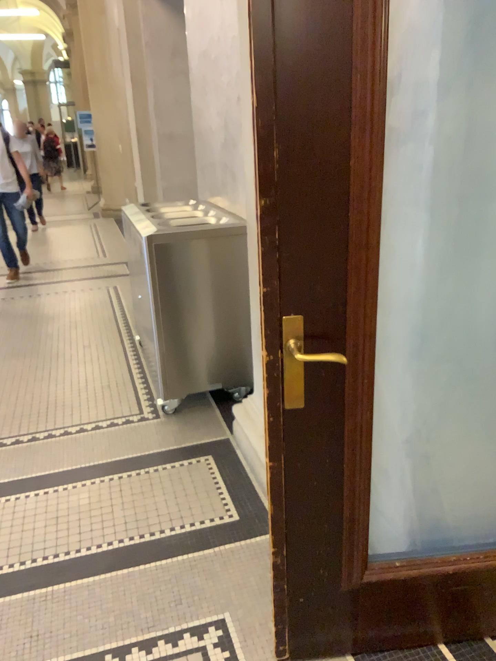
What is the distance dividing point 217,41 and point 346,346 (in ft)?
7.71

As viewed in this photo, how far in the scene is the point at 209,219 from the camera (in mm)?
2941

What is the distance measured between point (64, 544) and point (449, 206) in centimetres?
182

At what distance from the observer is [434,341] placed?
1.57 meters

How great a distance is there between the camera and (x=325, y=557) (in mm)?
1518

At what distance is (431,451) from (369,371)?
0.53 meters

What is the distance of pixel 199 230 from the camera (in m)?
2.75

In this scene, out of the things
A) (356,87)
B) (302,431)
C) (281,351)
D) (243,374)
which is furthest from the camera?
(243,374)

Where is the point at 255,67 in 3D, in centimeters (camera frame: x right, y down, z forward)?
(1, -50, 107)

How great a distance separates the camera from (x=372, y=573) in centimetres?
152

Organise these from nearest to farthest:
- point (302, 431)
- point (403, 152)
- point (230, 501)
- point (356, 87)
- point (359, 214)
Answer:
1. point (356, 87)
2. point (359, 214)
3. point (302, 431)
4. point (403, 152)
5. point (230, 501)

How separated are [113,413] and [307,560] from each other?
183cm

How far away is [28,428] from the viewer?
2963 mm

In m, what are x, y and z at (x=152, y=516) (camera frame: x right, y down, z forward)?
(-0.40, 0.77, 2.27)

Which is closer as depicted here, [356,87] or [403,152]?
[356,87]

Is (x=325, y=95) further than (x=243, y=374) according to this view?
No

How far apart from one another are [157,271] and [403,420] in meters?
1.50

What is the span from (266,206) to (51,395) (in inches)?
101

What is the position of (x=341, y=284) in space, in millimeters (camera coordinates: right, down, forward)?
(207, -100, 1250)

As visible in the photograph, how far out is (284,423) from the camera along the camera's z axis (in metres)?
1.35

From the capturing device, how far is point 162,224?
2836 millimetres

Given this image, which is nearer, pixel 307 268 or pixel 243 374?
pixel 307 268

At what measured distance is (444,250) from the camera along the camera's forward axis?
4.83ft
